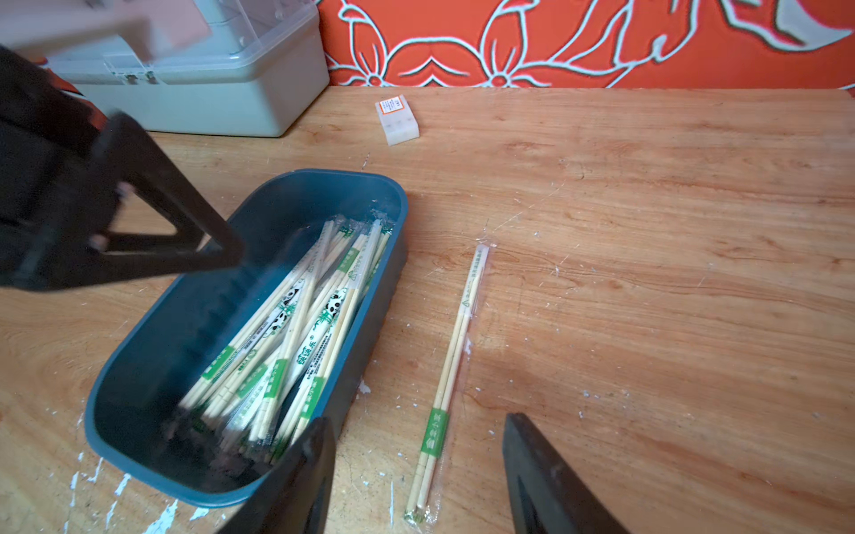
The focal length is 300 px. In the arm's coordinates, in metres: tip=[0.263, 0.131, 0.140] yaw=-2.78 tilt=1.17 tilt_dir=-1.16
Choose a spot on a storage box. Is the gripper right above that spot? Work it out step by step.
Storage box: pixel (191, 323)
Where the gripper would land: (446, 483)
Error right in the image ≈ -0.203 m
Error up in the image ≈ 0.099 m
Image right, in the arm's axes = (cos(yaw), sin(yaw)) = (cos(-2.78), sin(-2.78)) = (-0.935, -0.354)
Image up, in the arm's axes = (-sin(yaw), cos(yaw)) = (0.354, -0.935)
Move = error right × image right + error up × image up = -0.203 × (-0.935, -0.354) + 0.099 × (0.354, -0.935) = (0.225, -0.021) m
Goal = tip + move = (0.263, 0.131) + (0.225, -0.021) = (0.488, 0.110) m
Length of the move = √(0.225² + (-0.021)²) = 0.226 m
Lined up (within 0.02 m)? 0.226 ≥ 0.02, so no
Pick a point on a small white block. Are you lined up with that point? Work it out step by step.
Small white block: pixel (399, 123)
Where the gripper would land: (446, 483)
Error right in the image ≈ -0.045 m
Error up in the image ≈ 0.395 m
Image right, in the arm's axes = (cos(yaw), sin(yaw)) = (cos(-2.78), sin(-2.78)) = (-0.935, -0.354)
Image up, in the arm's axes = (-sin(yaw), cos(yaw)) = (0.354, -0.935)
Move = error right × image right + error up × image up = -0.045 × (-0.935, -0.354) + 0.395 × (0.354, -0.935) = (0.182, -0.353) m
Goal = tip + move = (0.263, 0.131) + (0.182, -0.353) = (0.445, -0.222) m
Length of the move = √(0.182² + (-0.353)²) = 0.397 m
Lined up (within 0.02 m)? 0.397 ≥ 0.02, so no
